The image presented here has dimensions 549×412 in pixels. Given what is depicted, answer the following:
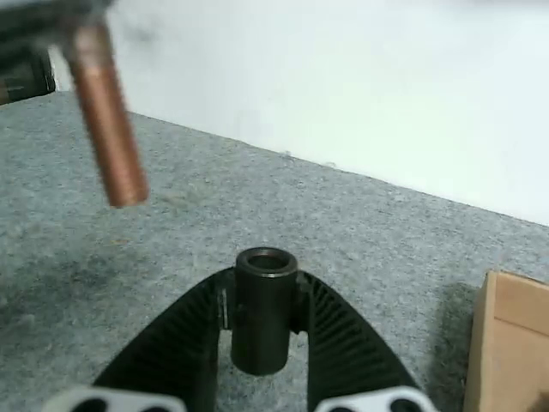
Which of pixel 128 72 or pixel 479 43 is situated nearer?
pixel 479 43

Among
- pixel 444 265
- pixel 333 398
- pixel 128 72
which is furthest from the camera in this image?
pixel 128 72

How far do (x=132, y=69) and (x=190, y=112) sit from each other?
4.65 inches

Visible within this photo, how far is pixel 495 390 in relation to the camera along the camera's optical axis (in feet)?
0.80

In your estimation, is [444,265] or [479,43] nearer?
[444,265]

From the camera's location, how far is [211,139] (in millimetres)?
562

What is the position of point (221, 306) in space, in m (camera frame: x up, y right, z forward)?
(-0.028, -0.018, 0.109)

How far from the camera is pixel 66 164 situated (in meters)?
0.47

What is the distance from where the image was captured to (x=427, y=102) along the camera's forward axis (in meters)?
0.42

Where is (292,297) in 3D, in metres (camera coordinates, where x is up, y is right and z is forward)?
(-0.027, 0.003, 0.116)

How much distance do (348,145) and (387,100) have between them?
73 mm

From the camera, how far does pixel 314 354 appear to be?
0.301 feet

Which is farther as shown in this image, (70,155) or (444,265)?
(70,155)

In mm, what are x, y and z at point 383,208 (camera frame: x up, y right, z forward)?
(-2, 110, 429)

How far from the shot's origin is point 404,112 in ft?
1.44

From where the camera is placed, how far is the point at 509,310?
287 mm

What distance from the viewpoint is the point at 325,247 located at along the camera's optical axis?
0.36 metres

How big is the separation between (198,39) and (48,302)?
1.258 ft

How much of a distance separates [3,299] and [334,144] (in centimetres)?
37.4

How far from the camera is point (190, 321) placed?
0.10 metres

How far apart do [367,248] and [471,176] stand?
0.17m

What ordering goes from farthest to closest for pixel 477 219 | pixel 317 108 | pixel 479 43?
1. pixel 317 108
2. pixel 477 219
3. pixel 479 43

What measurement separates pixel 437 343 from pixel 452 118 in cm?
25.2
